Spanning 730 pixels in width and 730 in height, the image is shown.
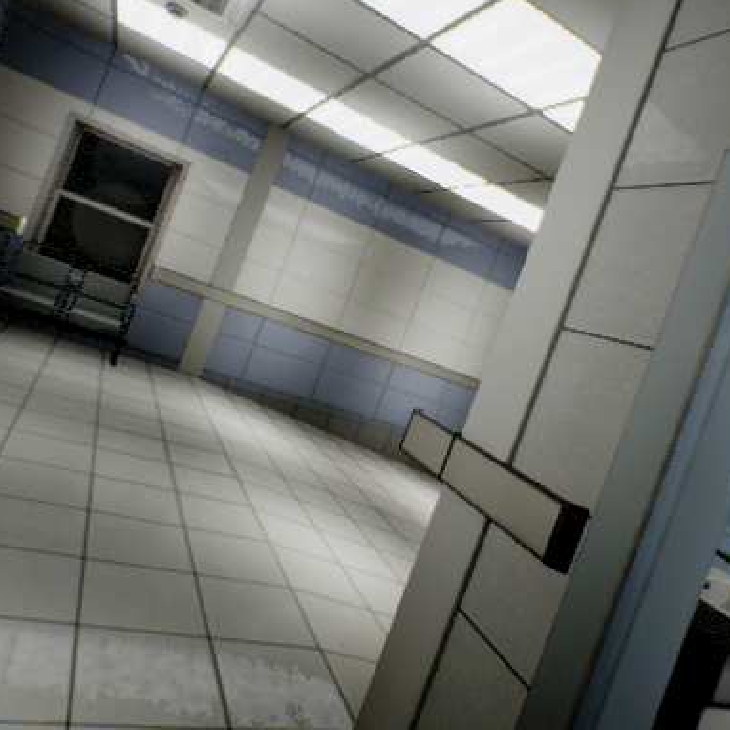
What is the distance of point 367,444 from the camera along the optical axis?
891cm

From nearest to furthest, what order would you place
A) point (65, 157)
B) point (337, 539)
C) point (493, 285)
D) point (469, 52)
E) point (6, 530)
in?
point (6, 530)
point (469, 52)
point (337, 539)
point (65, 157)
point (493, 285)

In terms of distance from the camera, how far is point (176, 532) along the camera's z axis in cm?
341

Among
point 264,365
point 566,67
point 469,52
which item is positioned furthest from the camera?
point 264,365

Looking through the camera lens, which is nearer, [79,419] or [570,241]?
[570,241]

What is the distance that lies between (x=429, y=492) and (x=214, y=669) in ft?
18.7

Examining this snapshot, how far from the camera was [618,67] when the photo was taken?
2048 millimetres

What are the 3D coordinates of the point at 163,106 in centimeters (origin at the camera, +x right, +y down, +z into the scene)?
(-234, -305, 701)

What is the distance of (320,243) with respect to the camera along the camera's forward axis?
8.04 m

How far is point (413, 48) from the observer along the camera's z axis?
13.4 feet

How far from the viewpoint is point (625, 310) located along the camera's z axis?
5.77 ft

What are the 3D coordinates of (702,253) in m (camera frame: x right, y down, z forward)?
(0.89, -0.30, 1.54)

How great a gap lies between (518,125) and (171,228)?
14.6 feet

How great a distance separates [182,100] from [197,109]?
7.7 inches

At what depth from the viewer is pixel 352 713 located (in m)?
2.45

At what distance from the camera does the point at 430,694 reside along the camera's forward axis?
2063 mm

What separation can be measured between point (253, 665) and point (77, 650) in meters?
0.65

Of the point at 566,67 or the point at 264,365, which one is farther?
the point at 264,365

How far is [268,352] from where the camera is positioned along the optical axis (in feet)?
26.6

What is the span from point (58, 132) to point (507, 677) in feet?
23.3

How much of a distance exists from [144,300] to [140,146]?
180 centimetres

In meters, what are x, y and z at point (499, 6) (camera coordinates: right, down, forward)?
(0.74, -1.98, 3.18)

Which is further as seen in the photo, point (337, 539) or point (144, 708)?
point (337, 539)
